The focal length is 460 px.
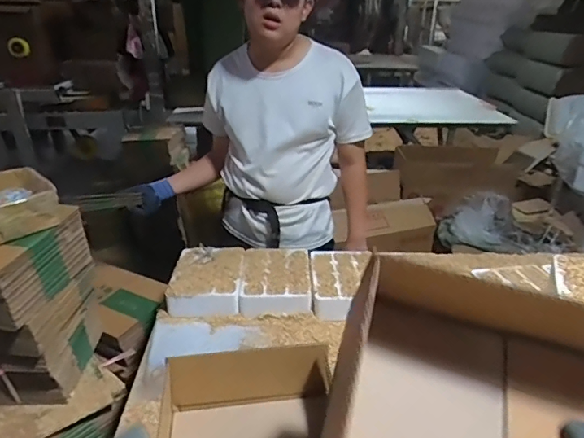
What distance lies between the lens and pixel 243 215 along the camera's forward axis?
136.3cm

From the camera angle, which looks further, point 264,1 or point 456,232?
point 456,232

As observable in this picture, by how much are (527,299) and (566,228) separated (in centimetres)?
246.1

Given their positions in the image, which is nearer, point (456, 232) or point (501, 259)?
point (501, 259)

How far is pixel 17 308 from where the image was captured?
934 millimetres

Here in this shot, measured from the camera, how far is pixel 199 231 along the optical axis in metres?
2.46

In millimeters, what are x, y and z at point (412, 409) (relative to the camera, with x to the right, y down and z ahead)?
(120, 189, 455)

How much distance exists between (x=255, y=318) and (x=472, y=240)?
142.4 centimetres

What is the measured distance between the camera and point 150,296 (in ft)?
5.22

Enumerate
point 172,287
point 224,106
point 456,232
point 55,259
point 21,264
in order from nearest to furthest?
point 21,264 < point 55,259 < point 172,287 < point 224,106 < point 456,232

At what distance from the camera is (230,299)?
115.4 centimetres

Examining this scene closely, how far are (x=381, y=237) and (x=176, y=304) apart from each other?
107.7 centimetres

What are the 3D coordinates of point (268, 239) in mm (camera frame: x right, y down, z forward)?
(-71, 62, 1360)

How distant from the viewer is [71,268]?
1.09m

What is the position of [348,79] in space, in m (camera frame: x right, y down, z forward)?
(0.149, -0.368, 1.207)

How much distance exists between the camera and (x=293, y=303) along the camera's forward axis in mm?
1153

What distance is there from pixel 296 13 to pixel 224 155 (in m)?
0.47

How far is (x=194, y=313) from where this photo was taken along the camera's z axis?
1.15 metres

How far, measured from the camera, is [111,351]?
1413 millimetres

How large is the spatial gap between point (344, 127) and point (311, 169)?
15.2 cm

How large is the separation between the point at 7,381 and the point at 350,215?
1.03m

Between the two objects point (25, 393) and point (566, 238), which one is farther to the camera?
point (566, 238)

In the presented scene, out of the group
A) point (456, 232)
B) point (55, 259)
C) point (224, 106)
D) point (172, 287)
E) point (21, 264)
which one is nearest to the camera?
point (21, 264)
